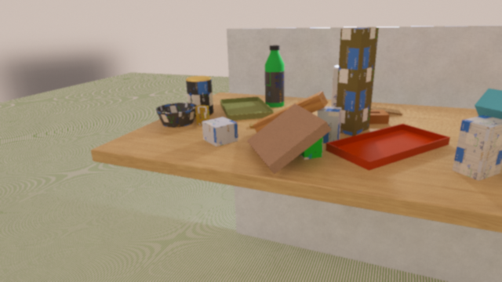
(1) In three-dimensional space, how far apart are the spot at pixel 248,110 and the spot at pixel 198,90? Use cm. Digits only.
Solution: 17.0
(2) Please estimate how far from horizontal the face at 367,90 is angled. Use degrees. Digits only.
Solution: 90
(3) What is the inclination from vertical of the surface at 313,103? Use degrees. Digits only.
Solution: 0
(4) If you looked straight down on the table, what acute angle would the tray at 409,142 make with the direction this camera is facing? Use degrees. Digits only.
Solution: 61
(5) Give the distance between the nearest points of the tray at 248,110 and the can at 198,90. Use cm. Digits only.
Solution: 3.2
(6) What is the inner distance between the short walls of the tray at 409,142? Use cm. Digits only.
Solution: 23.8
